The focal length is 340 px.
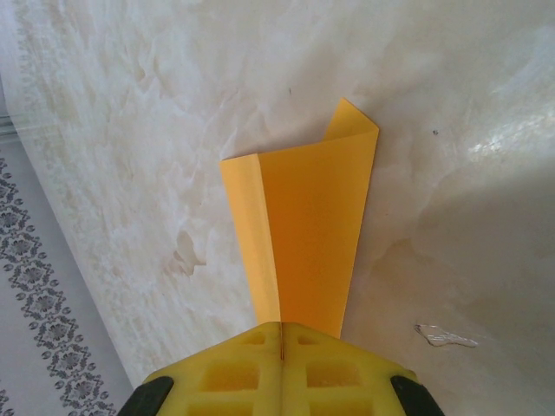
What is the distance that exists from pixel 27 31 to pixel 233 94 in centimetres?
33.8

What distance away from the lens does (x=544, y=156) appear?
0.221 ft

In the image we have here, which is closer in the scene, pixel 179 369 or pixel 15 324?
pixel 179 369

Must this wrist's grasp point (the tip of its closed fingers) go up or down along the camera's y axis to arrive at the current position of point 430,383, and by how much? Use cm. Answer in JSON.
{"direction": "down", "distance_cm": 1.9}

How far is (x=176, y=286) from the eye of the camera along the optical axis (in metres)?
0.26

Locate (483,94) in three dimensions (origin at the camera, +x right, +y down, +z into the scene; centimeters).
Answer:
(4.4, -2.5, 7.2)

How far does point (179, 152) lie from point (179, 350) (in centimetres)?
20.5

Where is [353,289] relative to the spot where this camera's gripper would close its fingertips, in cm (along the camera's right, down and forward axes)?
(2.6, -0.8, 2.6)

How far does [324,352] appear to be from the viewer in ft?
0.24

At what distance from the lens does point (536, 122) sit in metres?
0.07

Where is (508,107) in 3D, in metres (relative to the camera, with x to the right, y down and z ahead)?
(0.047, -0.021, 0.069)

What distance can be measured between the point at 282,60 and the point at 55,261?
2.379ft

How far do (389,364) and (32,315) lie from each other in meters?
0.75

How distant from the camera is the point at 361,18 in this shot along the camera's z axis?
85 millimetres

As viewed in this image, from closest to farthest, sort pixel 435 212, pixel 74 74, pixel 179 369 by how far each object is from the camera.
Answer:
pixel 179 369, pixel 435 212, pixel 74 74

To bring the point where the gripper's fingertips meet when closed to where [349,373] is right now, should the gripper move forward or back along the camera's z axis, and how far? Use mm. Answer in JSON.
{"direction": "back", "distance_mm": 24}

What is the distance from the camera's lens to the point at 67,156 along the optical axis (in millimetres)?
392

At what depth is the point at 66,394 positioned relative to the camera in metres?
0.61

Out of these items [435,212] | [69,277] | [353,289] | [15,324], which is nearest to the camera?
[435,212]

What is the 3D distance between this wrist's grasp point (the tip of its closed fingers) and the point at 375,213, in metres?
0.05

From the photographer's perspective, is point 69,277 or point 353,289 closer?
point 353,289

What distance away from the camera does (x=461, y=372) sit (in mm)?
98

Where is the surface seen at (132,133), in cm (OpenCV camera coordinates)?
(-9.5, -5.1, 22.1)

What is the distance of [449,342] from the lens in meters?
0.10

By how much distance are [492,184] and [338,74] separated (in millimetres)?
49

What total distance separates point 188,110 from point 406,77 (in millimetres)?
109

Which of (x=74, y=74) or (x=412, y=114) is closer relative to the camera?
(x=412, y=114)
